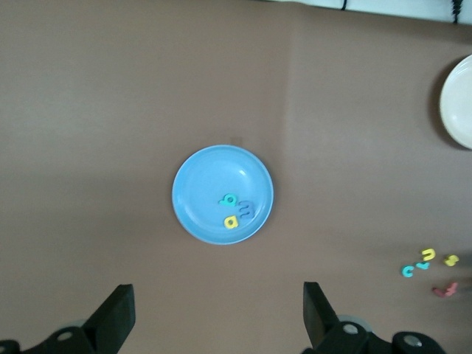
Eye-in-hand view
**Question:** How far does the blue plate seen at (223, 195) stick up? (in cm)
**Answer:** about 1.7 centimetres

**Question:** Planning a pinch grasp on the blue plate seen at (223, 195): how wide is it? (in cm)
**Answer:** about 19.8 centimetres

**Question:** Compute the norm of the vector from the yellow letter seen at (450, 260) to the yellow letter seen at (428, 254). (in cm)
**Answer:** about 5.4 centimetres

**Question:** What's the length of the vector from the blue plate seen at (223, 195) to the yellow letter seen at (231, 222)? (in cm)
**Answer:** about 5.8 centimetres

